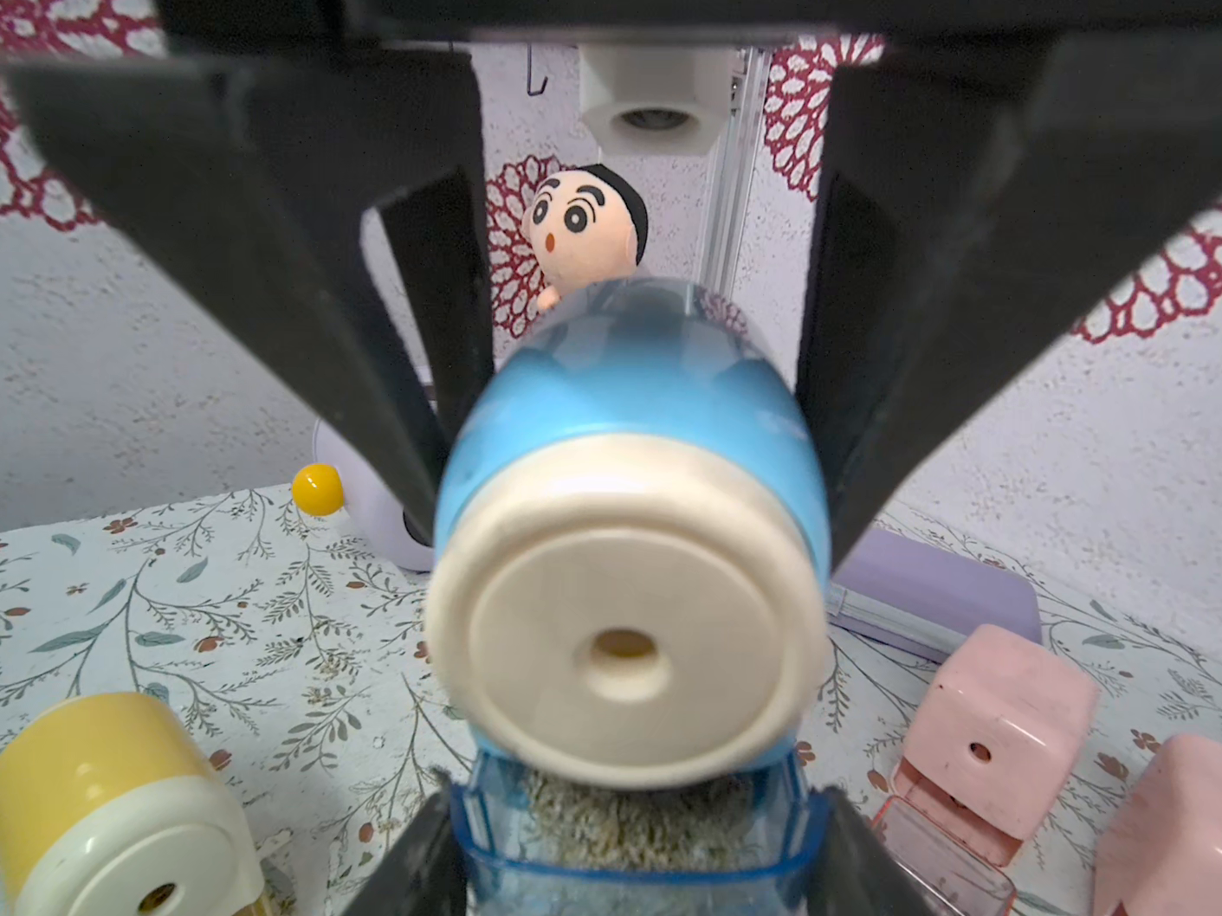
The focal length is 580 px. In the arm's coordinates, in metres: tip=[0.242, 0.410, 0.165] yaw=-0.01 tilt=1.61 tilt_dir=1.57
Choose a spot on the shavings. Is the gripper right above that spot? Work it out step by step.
Shavings: pixel (622, 820)
Spot straight below the gripper: (641, 831)
Offset right in the image ≈ -0.003 m
Offset up in the image ≈ -0.008 m
Image right, in the arm's axes = (cos(yaw), sin(yaw)) = (cos(-0.01), sin(-0.01)) = (1.000, -0.010)
Image up, in the arm's axes = (-sin(yaw), cos(yaw)) = (0.010, 1.000)
Move = offset right × image right + offset up × image up = -0.003 × (1.000, -0.010) + (-0.008) × (0.010, 1.000) = (-0.003, -0.008) m
Goal = tip + move = (0.242, 0.410) + (-0.003, -0.008) = (0.239, 0.402) m
Distance to move = √((-0.003)² + (-0.008)²) = 0.009 m
Lined up (within 0.02 m)? 0.009 < 0.02, so yes
